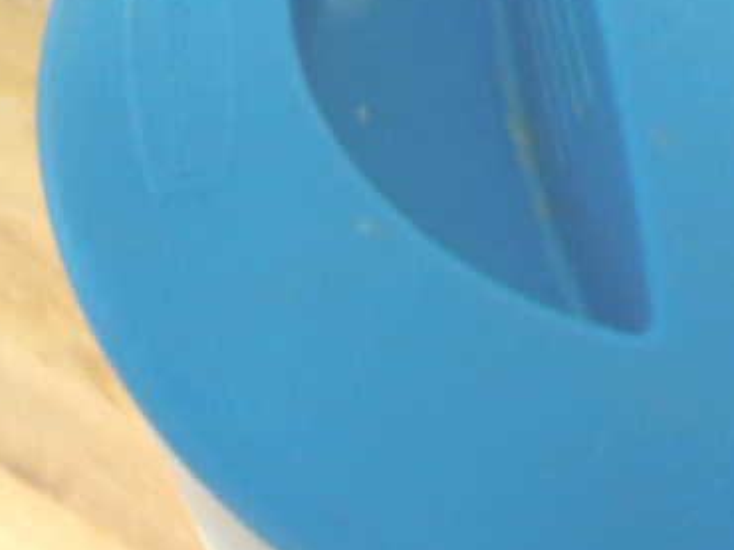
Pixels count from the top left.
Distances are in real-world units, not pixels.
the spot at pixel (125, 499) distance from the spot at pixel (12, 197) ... 0.163 meters.
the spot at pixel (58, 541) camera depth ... 0.537 meters.
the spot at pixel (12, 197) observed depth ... 0.598 meters.
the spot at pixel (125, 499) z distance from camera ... 0.543 meters.
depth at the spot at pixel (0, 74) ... 0.621 meters.
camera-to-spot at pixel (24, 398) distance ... 0.561 meters.
